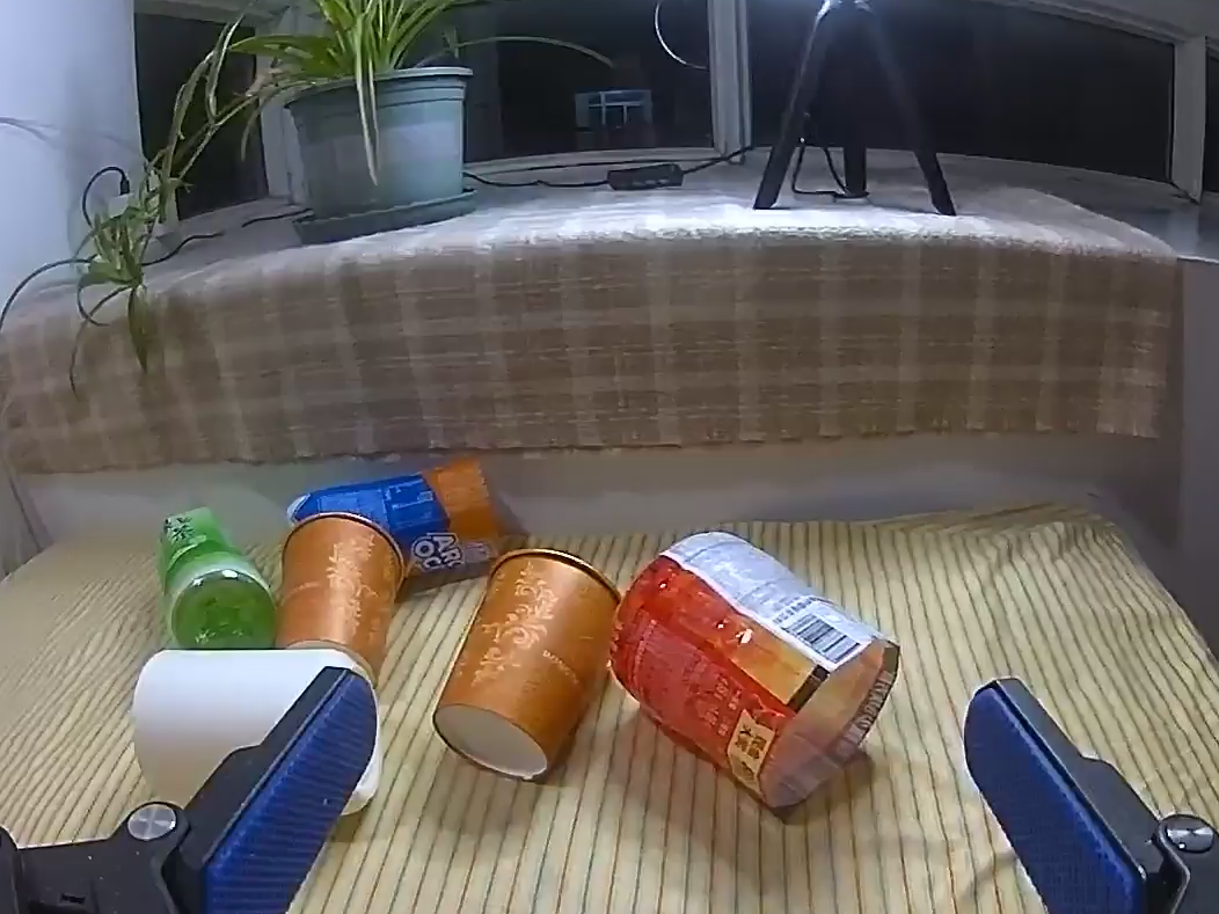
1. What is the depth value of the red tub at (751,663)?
I'd estimate 25.1 cm.
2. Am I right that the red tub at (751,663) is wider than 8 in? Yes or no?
no
